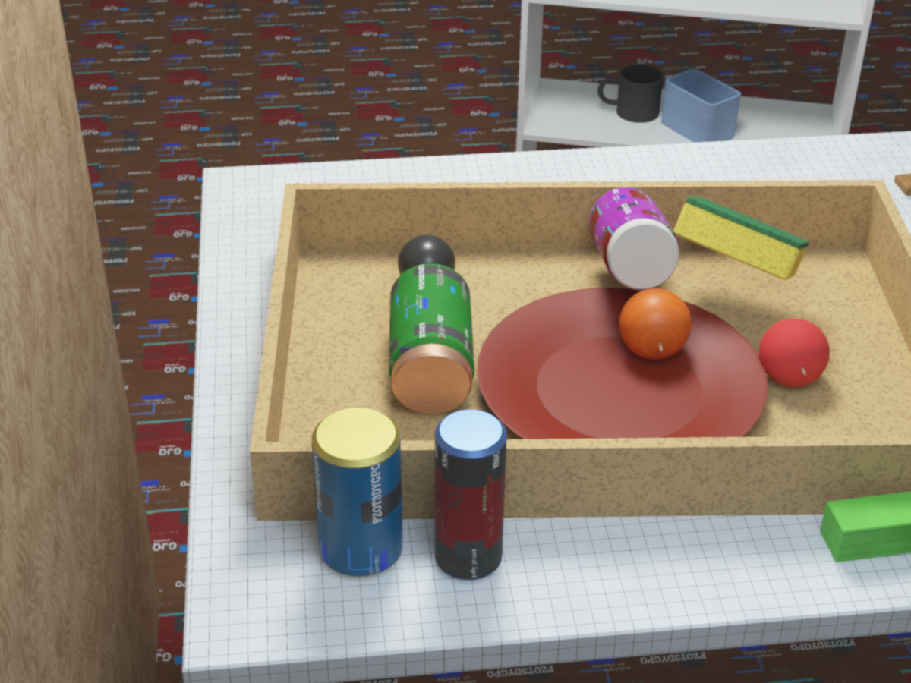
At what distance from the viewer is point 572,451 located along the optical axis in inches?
44.38

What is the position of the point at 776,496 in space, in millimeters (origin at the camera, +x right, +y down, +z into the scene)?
(258, 125, 1163)

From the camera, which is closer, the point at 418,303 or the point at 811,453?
the point at 811,453

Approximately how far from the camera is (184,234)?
2.755 meters

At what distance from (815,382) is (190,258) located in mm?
1620

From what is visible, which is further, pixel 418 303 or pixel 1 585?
pixel 418 303

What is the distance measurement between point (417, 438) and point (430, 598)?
18.2 cm

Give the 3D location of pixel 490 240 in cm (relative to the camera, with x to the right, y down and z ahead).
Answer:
(3.5, -10.3, 147.1)

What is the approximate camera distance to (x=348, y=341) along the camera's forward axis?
4.428 ft

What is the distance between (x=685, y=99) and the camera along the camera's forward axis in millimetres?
2491

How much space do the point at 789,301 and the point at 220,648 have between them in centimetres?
66.2

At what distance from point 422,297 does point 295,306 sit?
6.63 inches

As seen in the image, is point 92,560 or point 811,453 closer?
point 811,453

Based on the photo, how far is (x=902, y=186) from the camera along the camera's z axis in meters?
1.572

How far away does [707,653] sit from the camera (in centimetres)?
194.9

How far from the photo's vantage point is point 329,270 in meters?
1.443

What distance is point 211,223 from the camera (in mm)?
1515
